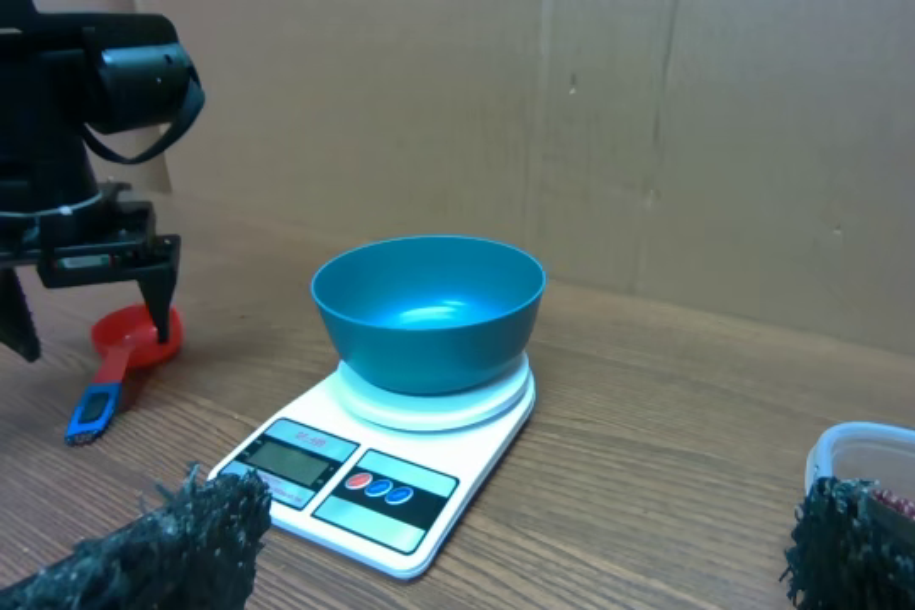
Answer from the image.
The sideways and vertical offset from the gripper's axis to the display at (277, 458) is 16.4 cm to the left and 15.9 cm down.
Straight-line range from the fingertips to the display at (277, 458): 30.2 cm.
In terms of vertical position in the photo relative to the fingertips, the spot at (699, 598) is further down.
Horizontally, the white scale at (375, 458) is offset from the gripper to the left.
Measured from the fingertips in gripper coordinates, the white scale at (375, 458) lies 10.3 cm to the left, 15.9 cm down and 19.9 cm forward.
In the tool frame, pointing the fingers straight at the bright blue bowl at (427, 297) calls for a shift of 9.8 cm to the left and 12.3 cm down.
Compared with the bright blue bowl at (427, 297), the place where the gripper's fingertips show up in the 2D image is lower.
